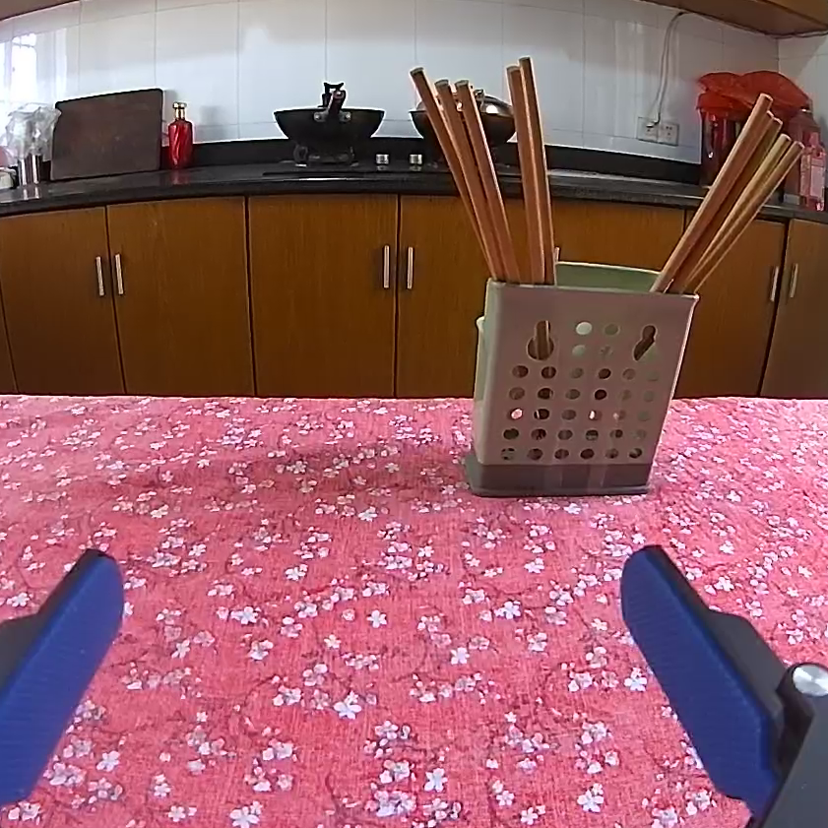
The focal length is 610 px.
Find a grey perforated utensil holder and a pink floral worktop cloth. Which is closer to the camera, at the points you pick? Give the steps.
Grey perforated utensil holder: pixel (572, 401), depth: about 35.0 cm
Pink floral worktop cloth: pixel (375, 743), depth: about 20.6 cm
Depths: 20.6 < 35.0
Closer to the camera: pink floral worktop cloth
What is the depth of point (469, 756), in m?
0.199
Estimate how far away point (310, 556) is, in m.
0.314
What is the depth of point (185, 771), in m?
0.186
